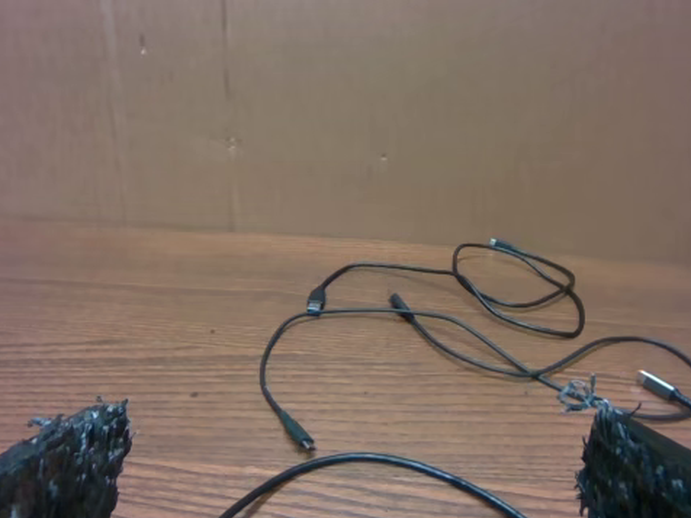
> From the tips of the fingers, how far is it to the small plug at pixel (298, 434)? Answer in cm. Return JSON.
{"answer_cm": 24.0}
